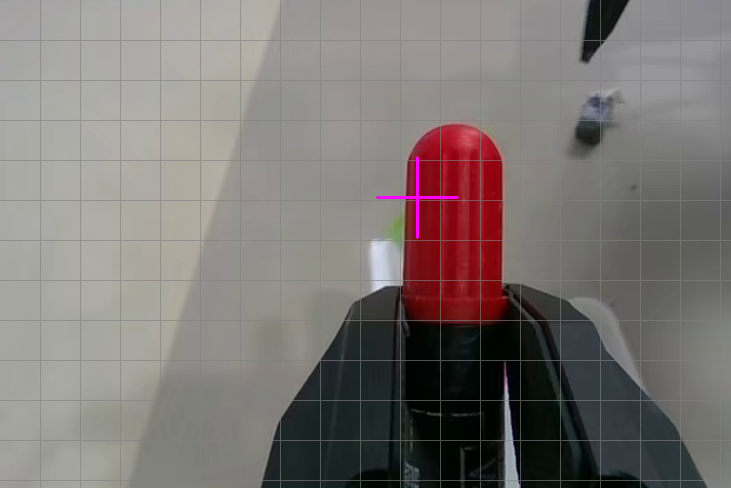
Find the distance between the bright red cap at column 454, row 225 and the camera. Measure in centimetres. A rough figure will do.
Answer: Approximately 9 centimeters
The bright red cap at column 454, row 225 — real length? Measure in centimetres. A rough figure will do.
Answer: Approximately 3 centimeters
